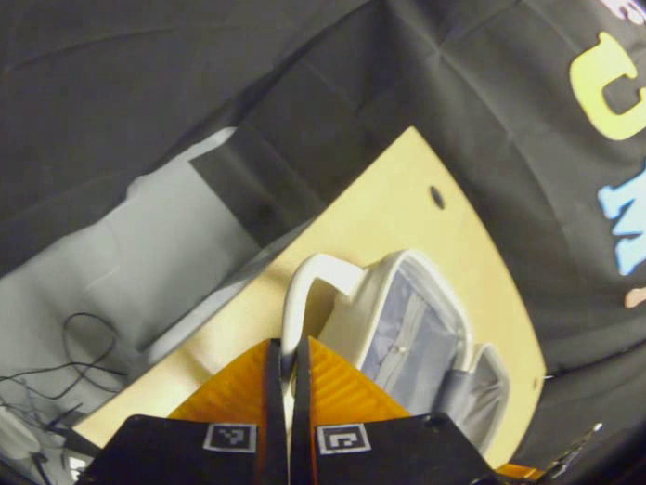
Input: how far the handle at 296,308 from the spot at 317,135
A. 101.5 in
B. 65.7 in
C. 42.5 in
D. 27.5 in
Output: C
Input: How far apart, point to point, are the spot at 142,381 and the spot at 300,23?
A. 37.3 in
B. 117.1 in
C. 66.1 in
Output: A
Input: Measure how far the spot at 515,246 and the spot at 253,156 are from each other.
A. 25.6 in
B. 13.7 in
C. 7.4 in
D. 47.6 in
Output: D
